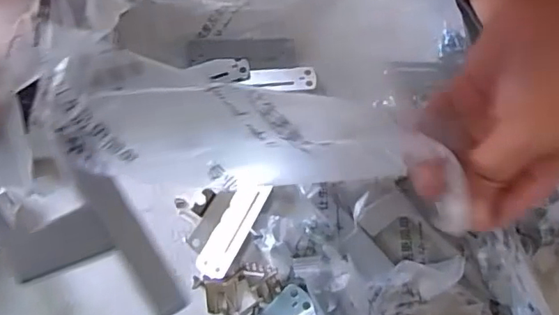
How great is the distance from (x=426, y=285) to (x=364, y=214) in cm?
7.4

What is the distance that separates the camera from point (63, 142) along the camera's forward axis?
0.792 feet

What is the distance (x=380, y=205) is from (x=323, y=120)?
16.1 cm

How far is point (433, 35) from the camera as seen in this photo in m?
0.483

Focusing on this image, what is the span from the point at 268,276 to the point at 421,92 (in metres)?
0.209

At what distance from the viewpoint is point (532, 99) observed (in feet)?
0.796

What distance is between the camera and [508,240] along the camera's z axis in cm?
37.3

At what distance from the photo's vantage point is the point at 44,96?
0.244 m

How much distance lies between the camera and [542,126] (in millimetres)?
242

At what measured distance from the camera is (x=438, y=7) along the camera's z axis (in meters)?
0.483

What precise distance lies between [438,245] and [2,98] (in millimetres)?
302

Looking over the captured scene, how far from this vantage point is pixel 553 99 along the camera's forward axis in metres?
0.237

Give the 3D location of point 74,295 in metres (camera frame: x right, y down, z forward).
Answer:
(-0.167, 0.113, 0.445)

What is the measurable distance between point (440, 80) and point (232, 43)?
190 millimetres

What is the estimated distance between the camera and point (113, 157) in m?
0.241

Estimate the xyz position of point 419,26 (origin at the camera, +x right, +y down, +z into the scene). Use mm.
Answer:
(128, -118, 487)

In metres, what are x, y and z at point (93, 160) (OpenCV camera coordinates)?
(-0.082, 0.001, 0.240)

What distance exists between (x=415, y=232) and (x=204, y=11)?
26.5cm
